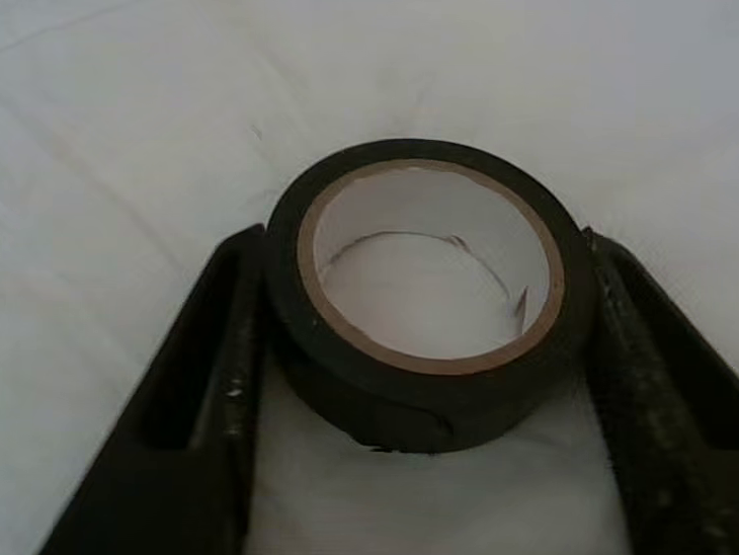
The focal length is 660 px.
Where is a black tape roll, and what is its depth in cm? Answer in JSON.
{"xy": [410, 402], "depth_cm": 9.0}
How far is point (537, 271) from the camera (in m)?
0.107
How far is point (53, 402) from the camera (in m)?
0.106
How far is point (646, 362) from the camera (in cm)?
8.7
